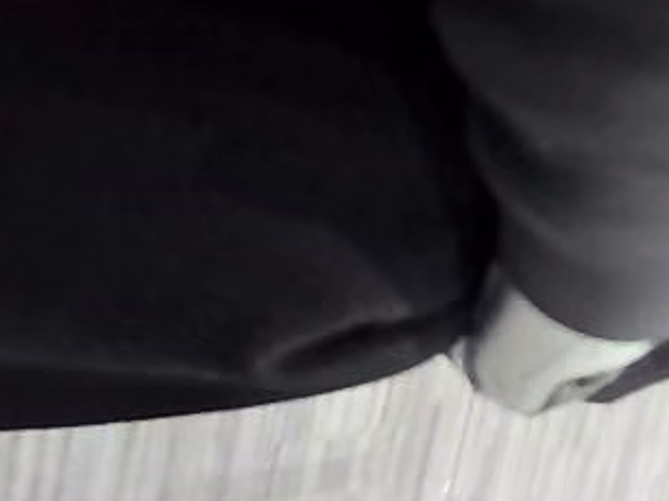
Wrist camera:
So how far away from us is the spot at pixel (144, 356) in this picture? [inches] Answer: 3.7 in.
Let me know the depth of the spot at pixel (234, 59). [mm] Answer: 80 mm.
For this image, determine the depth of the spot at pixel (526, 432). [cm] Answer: 160.9 cm.
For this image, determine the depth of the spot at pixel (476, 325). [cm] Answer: 10.4 cm.
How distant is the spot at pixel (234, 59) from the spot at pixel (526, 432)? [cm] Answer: 167.8 cm.
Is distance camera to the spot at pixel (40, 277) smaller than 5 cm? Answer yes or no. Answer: No.
